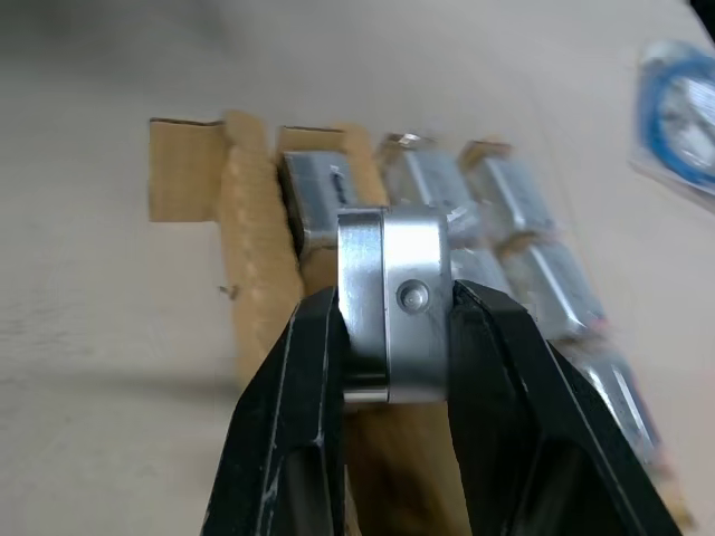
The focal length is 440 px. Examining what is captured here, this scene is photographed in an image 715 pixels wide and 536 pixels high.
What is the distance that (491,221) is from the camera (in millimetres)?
206

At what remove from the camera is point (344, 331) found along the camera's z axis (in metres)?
0.086

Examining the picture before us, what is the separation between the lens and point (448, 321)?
0.282 ft

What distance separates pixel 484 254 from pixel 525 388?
12.1 centimetres

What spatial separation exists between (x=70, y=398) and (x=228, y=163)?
93 millimetres

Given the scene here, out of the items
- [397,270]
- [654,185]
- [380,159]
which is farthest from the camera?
[654,185]

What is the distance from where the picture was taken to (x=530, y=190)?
206mm

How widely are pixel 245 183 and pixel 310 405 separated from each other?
0.363 feet

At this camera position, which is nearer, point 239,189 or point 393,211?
point 393,211

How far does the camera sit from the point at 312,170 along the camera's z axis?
161 mm

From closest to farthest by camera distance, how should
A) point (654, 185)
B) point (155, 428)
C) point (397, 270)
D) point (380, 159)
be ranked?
point (397, 270), point (155, 428), point (380, 159), point (654, 185)

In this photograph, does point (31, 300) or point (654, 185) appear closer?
point (31, 300)

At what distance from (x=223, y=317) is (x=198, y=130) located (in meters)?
0.069

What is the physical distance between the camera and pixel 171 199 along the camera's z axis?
0.165m

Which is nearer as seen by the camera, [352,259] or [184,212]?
[352,259]

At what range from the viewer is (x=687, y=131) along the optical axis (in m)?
0.346

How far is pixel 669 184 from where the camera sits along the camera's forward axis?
340 millimetres

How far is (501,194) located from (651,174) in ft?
0.698

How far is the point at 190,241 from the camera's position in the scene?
176 millimetres

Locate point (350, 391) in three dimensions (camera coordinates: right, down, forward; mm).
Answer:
(0, 25, 87)

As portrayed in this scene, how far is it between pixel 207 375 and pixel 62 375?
1.78 inches

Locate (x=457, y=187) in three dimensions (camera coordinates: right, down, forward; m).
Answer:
(0.045, -0.033, 0.185)

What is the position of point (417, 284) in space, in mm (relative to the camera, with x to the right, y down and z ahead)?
(13, 4, 87)
